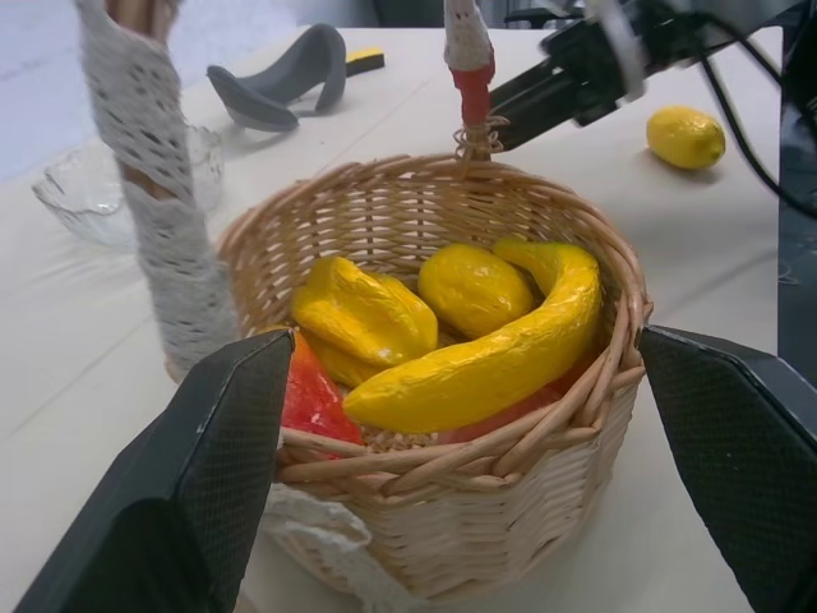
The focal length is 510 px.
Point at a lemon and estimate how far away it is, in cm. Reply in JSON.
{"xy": [684, 137], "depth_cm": 41.4}
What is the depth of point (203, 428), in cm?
6.3
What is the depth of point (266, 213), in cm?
25.7
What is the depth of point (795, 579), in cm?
6.3
